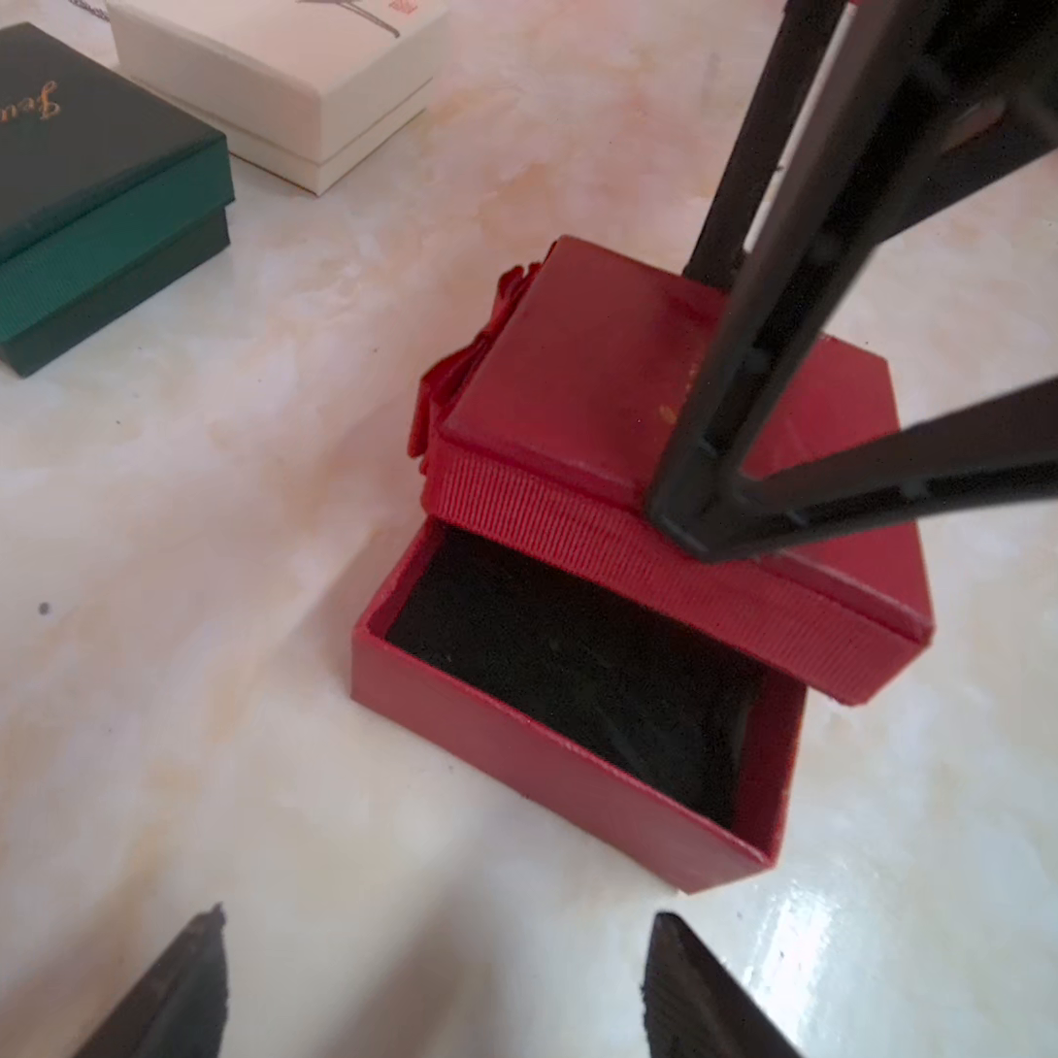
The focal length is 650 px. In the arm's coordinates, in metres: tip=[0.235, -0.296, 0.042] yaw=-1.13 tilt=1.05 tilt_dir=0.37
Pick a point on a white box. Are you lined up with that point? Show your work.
White box: at (300, 75)
Spot straight below the gripper: (420, 956)
Error right in the picture ~ -0.045 m
Error up in the picture ~ 0.230 m
Picture right, in the arm's axes = (cos(yaw), sin(yaw)) = (cos(-1.13), sin(-1.13)) = (0.427, -0.904)
Picture up, in the arm's axes = (-sin(yaw), cos(yaw)) = (0.904, 0.427)
Move = error right * picture right + error up * picture up = -0.045 * (0.427, -0.904) + 0.230 * (0.904, 0.427) = (0.189, 0.139) m
Target = tip + move = (0.235, -0.296) + (0.189, 0.139) = (0.424, -0.157) m
Distance to move = sqrt(0.189**2 + 0.139**2) = 0.235 m
Lined up (within 0.02 m)? 0.235 >= 0.02, so no
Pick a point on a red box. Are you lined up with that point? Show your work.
Red box: at (701, 855)
Spot straight below the gripper: (420, 956)
Error right in the picture ~ 0.049 m
Error up in the picture ~ 0.013 m
Picture right, in the arm's axes = (cos(yaw), sin(yaw)) = (cos(-1.13), sin(-1.13)) = (0.427, -0.904)
Picture up, in the arm's axes = (-sin(yaw), cos(yaw)) = (0.904, 0.427)
Move = error right * picture right + error up * picture up = 0.049 * (0.427, -0.904) + 0.013 * (0.904, 0.427) = (0.033, -0.039) m
Target = tip + move = (0.235, -0.296) + (0.033, -0.039) = (0.268, -0.335) m
Distance to move = sqrt(0.033**2 + (-0.039)**2) = 0.051 m
Lined up (within 0.02 m)? 0.051 >= 0.02, so no
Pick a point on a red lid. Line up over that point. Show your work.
Red lid: at (552, 406)
Spot straight below the gripper: (420, 956)
Error right in the picture ~ 0.015 m
Error up in the picture ~ 0.069 m
Picture right, in the arm's axes = (cos(yaw), sin(yaw)) = (cos(-1.13), sin(-1.13)) = (0.427, -0.904)
Picture up, in the arm's axes = (-sin(yaw), cos(yaw)) = (0.904, 0.427)
Move = error right * picture right + error up * picture up = 0.015 * (0.427, -0.904) + 0.069 * (0.904, 0.427) = (0.069, 0.016) m
Target = tip + move = (0.235, -0.296) + (0.069, 0.016) = (0.304, -0.280) m
Distance to move = sqrt(0.069**2 + 0.016**2) = 0.071 m
Lined up to begin with (within 0.02 m)? 0.071 >= 0.02, so no
